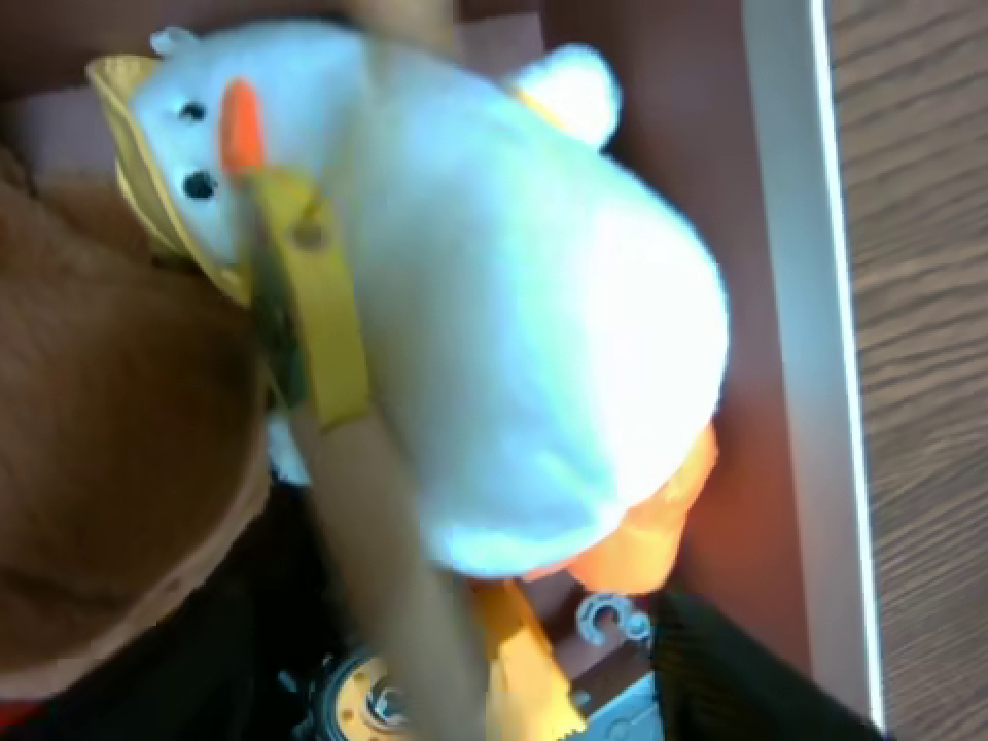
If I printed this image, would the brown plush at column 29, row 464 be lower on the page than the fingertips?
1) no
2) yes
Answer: 1)
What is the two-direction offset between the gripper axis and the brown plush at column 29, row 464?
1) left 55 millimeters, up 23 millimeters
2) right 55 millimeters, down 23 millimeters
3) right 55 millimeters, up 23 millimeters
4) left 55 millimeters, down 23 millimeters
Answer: 1)
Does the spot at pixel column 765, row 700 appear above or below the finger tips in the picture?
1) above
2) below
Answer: 2)
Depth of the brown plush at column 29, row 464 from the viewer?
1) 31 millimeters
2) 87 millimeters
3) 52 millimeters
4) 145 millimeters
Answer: 2)
